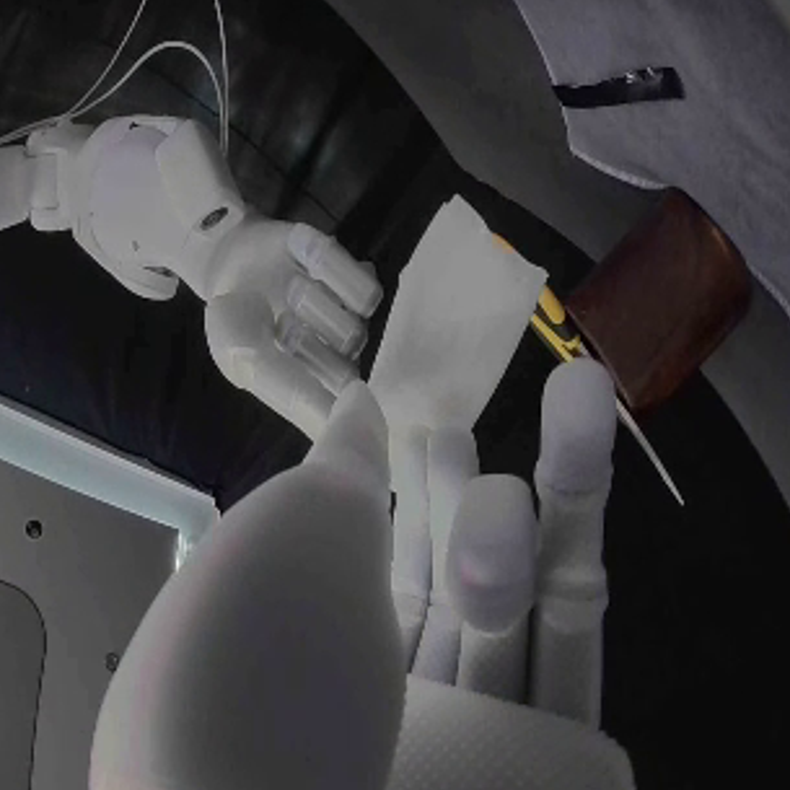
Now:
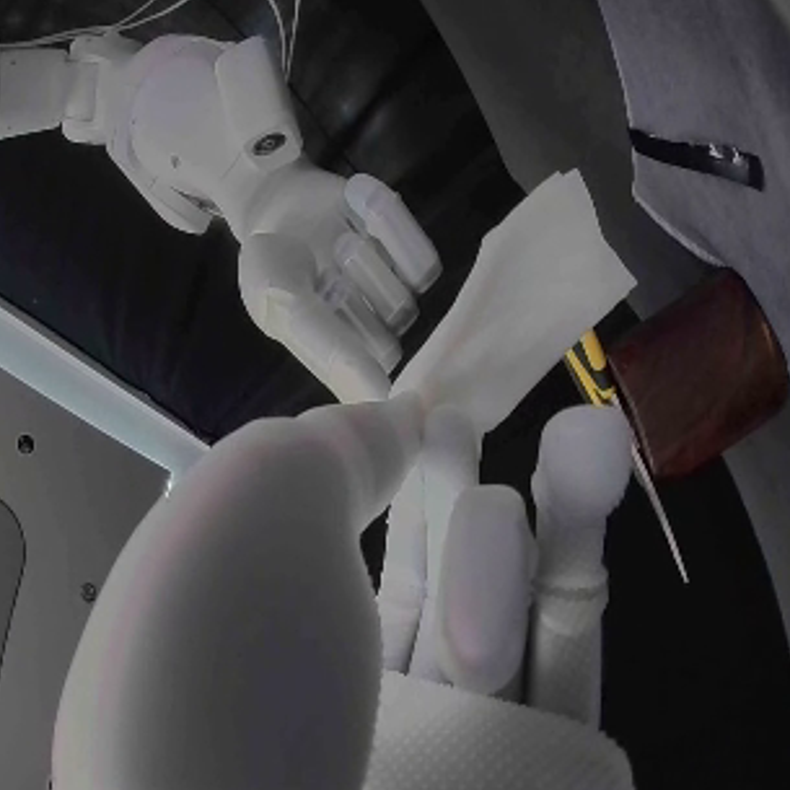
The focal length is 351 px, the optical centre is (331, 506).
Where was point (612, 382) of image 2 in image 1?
[575, 331]
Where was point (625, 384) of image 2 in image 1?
[587, 329]
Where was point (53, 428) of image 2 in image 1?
[58, 508]
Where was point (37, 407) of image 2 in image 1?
[41, 491]
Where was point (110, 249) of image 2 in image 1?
[92, 326]
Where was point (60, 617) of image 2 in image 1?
[87, 692]
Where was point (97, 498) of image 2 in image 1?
[110, 569]
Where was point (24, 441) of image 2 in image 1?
[32, 526]
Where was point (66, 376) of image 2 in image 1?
[65, 457]
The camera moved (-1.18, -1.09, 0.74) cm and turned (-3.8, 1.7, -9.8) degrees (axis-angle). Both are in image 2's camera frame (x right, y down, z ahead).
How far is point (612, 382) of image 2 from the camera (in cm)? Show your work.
In image 1: (575, 331)
Lens distortion: too large to triangulate
Depth by eye ≈ 16.4 cm
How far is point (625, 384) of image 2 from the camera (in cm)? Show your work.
In image 1: (587, 329)
Lens distortion: too large to triangulate
Depth by eye ≈ 14.9 cm
